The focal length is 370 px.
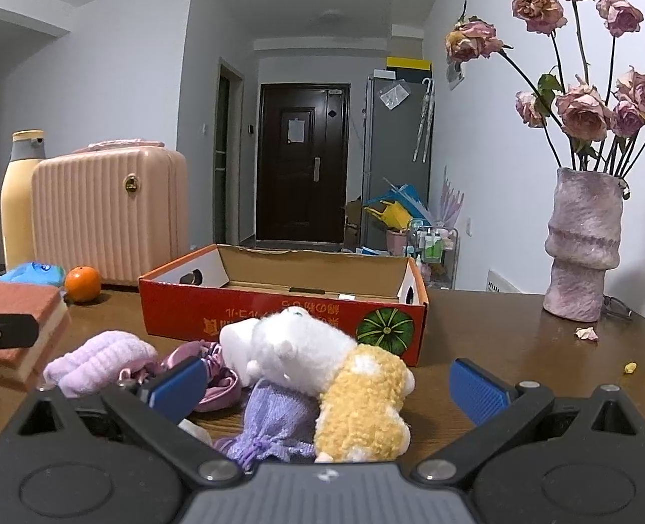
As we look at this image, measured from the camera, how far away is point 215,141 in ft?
11.75

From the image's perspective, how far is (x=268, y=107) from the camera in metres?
4.63

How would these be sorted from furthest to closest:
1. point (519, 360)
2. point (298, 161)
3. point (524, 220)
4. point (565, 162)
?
point (298, 161) > point (524, 220) > point (565, 162) > point (519, 360)

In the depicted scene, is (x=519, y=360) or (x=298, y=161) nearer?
(x=519, y=360)

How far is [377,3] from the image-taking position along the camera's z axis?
2.98 metres

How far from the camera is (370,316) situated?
36.2 centimetres

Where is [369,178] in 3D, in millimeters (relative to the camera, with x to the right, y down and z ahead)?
(384, -683, 3000)

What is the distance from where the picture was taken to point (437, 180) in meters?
2.65

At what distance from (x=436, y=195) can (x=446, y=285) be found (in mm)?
864

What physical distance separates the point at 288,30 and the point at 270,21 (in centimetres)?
35.2

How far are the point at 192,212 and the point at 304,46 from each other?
8.636ft

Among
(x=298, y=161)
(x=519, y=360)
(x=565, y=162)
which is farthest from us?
(x=298, y=161)

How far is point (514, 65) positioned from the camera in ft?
1.29

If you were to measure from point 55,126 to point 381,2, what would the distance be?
327.2 cm

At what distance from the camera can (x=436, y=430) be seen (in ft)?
0.88

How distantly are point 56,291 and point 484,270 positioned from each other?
1.64 m

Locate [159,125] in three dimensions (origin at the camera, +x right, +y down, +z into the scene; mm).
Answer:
(-1271, -1070, 2572)

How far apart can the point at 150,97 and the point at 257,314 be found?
2.85 metres

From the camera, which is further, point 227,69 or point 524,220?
point 227,69

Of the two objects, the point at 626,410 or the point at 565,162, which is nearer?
the point at 626,410

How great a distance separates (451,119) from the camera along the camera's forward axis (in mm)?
2243

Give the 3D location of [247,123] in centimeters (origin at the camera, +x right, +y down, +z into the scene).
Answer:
(-92.6, -171.3, 434.1)

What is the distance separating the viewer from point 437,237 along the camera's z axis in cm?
192.9
